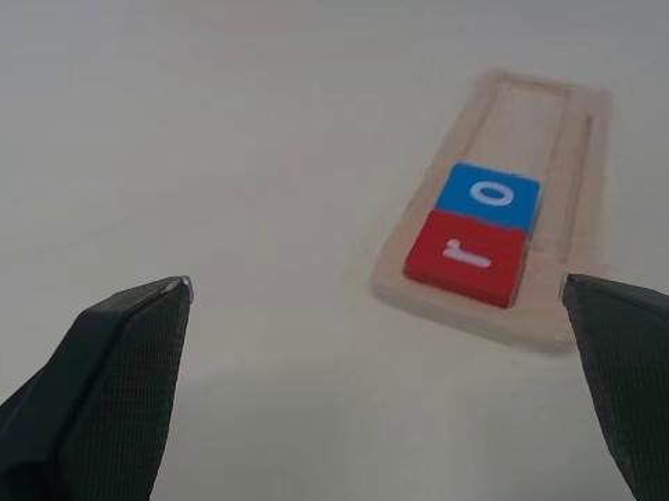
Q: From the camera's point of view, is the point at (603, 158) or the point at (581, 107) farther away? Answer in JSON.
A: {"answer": "point at (581, 107)"}
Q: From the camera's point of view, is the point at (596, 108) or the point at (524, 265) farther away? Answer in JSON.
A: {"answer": "point at (596, 108)"}
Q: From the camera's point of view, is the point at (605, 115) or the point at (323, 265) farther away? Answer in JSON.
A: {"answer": "point at (605, 115)"}
